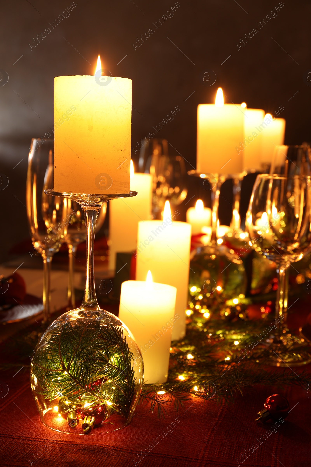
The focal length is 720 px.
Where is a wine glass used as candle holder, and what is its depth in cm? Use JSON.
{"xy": [86, 356], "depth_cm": 61.1}
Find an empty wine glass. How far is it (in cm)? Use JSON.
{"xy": [44, 209], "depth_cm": 79.4}
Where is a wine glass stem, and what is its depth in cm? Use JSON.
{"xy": [90, 259], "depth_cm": 63.4}
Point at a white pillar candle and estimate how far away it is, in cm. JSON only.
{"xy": [166, 259], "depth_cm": 80.4}
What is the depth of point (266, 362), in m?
0.746
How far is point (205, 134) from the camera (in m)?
0.893
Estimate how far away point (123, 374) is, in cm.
61.7
